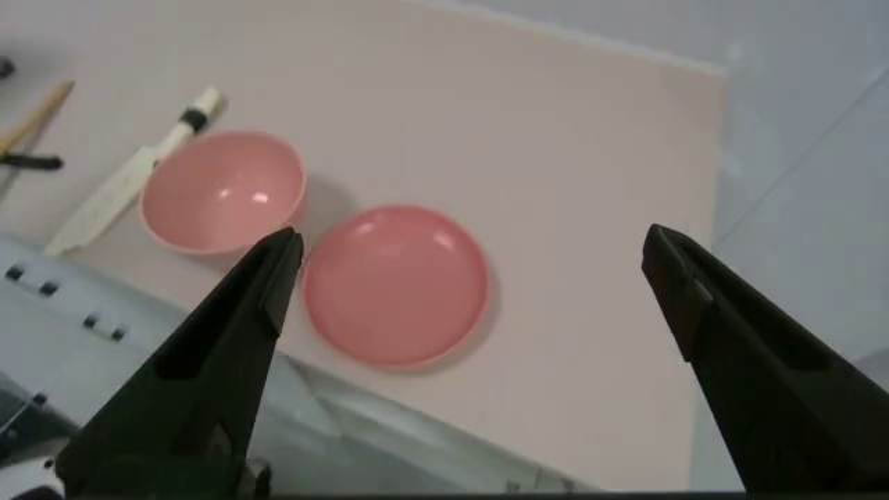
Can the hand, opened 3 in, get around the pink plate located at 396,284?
no
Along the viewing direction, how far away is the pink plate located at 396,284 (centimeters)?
It's 43.7 cm away.
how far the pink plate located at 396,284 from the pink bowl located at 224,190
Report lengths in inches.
Approximately 8.3 in.
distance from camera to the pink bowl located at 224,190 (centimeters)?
Roughly 47.3 cm.
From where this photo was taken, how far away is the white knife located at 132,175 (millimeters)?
It's about 502 mm away.
